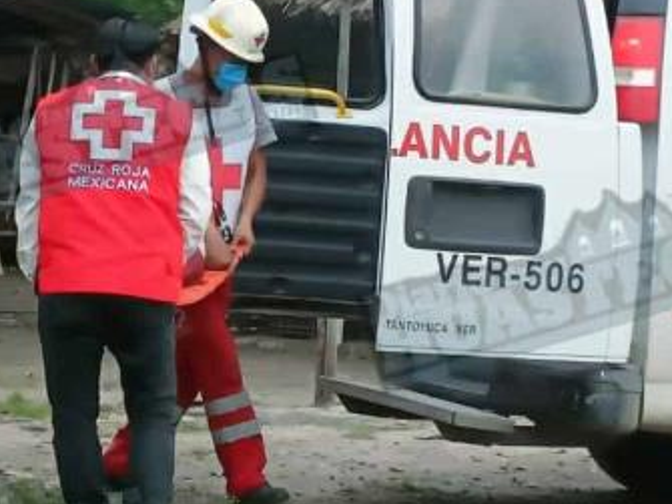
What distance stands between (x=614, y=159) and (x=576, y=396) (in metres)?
0.83

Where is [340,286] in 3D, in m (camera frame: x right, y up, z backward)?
(0.01, -0.12, -8.79)

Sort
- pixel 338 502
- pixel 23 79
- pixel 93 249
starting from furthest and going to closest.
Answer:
pixel 23 79 > pixel 338 502 > pixel 93 249

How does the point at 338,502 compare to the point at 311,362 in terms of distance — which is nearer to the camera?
the point at 338,502

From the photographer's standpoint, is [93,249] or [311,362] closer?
[93,249]

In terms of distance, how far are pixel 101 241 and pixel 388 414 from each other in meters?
1.81

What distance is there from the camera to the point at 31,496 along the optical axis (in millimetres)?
9305

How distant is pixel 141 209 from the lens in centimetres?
768

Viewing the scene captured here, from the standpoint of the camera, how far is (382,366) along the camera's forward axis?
866 cm

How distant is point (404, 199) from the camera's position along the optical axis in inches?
334

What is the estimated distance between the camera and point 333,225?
8.78m

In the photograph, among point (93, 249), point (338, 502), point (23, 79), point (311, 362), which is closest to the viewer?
point (93, 249)

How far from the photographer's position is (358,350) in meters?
12.6

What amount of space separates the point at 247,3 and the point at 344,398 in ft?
4.97

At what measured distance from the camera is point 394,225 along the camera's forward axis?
8479 mm

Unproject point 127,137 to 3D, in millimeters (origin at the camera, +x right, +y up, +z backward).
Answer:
(-658, 361, -7685)

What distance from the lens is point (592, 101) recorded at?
856 cm

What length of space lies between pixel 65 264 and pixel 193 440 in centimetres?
419

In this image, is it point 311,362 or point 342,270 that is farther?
point 311,362

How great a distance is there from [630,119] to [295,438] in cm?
389

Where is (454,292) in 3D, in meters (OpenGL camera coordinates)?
(0.41, -0.14, -8.51)

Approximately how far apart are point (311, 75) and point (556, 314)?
4236 mm

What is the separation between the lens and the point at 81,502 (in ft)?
25.9
